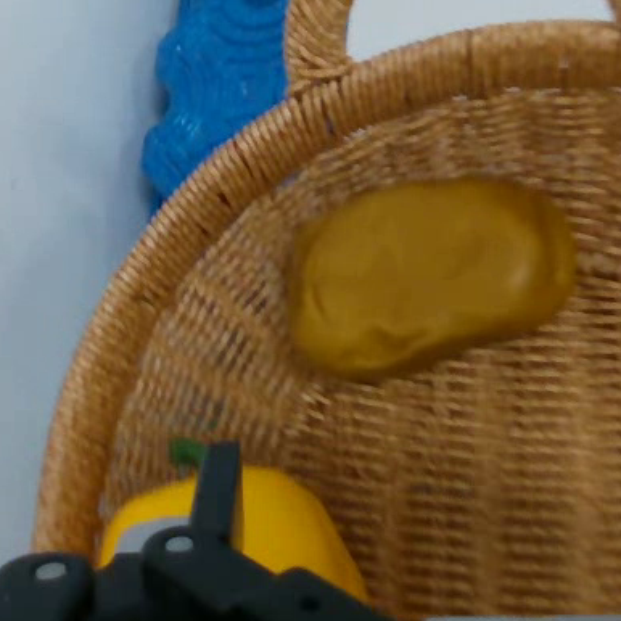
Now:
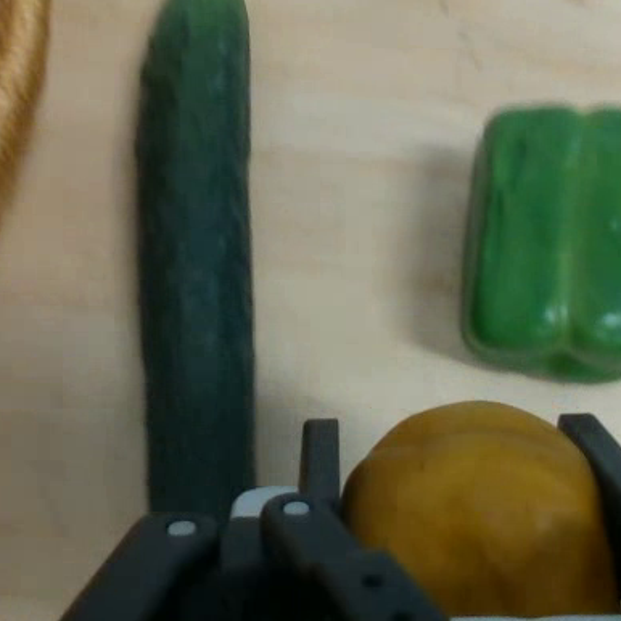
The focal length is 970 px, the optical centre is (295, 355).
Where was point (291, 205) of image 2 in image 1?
out of view
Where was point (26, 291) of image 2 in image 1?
out of view
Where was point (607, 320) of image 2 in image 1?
out of view
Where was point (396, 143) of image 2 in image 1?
out of view
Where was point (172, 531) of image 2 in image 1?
on the gripper
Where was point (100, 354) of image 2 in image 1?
out of view
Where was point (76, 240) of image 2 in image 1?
out of view
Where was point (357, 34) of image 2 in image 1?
out of view
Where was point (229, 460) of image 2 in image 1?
out of view
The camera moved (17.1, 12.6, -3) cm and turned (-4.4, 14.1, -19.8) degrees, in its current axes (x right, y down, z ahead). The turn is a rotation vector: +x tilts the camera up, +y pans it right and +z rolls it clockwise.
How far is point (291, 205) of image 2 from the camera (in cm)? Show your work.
Match in image 1: out of view, so can't triangulate
Depth by eye ≈ 32.6 cm
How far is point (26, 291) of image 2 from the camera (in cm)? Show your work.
Match in image 1: out of view, so can't triangulate
Depth by eye ≈ 31.8 cm
